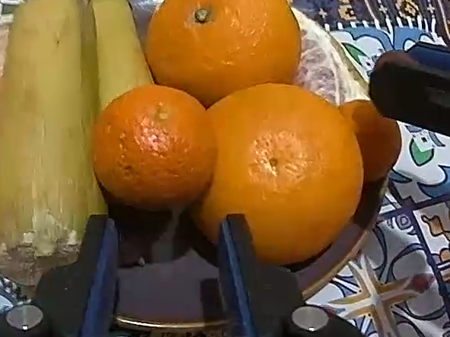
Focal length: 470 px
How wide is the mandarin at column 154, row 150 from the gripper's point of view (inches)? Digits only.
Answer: 1.4
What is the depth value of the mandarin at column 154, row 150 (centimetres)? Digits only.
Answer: 12.8
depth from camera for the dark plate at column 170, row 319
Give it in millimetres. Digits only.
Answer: 137
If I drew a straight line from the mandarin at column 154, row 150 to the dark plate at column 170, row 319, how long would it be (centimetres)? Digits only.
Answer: 5.5
